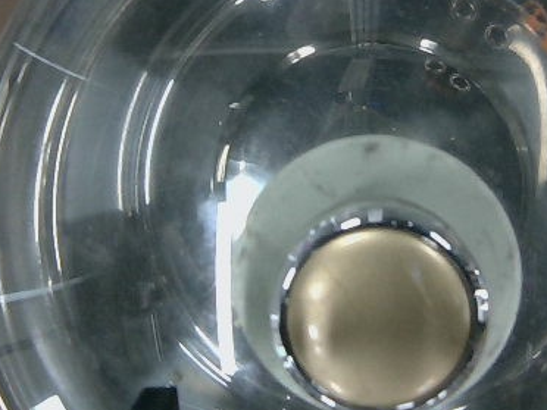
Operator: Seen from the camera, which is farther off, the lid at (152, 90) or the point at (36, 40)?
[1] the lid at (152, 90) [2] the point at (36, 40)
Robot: 1
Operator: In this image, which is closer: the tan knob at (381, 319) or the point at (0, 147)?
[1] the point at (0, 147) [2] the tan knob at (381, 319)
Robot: 2
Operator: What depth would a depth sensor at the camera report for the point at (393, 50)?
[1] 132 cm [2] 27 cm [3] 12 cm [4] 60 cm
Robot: 2
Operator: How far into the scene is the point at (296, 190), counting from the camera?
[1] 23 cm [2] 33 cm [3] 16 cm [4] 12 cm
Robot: 3
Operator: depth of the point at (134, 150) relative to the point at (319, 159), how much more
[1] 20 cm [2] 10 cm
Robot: 2
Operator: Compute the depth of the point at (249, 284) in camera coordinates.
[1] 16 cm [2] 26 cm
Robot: 1
